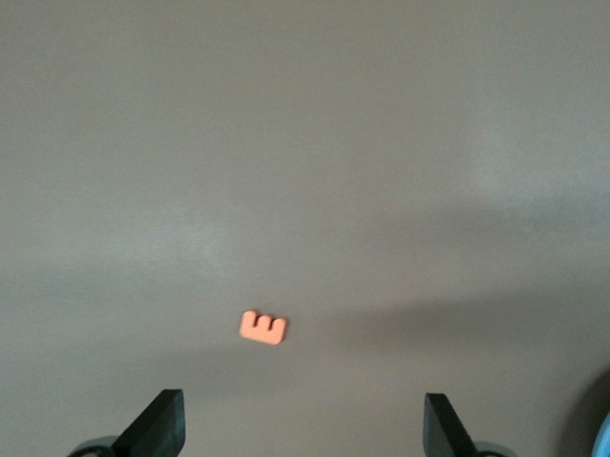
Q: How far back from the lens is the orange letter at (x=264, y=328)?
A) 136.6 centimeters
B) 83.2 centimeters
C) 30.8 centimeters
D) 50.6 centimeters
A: C
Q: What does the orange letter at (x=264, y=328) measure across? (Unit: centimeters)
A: 2.2 centimeters
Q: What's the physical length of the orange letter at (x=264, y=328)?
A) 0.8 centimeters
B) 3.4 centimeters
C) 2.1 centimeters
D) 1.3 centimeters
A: B
